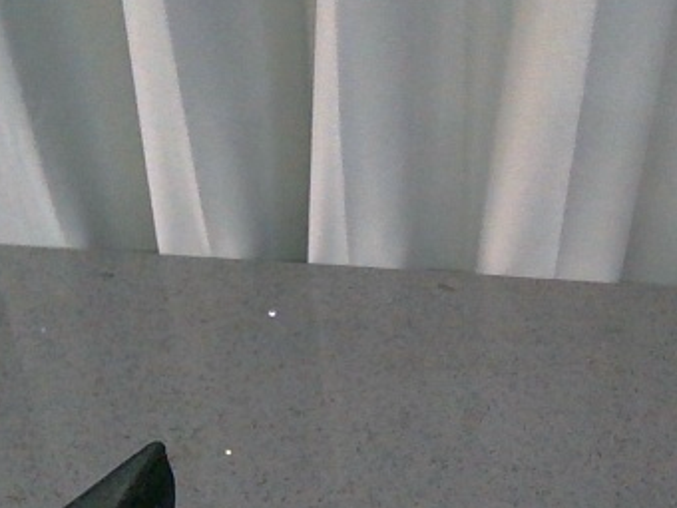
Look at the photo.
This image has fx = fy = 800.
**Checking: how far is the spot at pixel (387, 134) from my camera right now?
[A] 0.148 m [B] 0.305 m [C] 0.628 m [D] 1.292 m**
C

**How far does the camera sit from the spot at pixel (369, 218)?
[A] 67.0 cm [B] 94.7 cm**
A

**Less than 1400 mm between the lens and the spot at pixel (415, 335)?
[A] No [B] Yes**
B

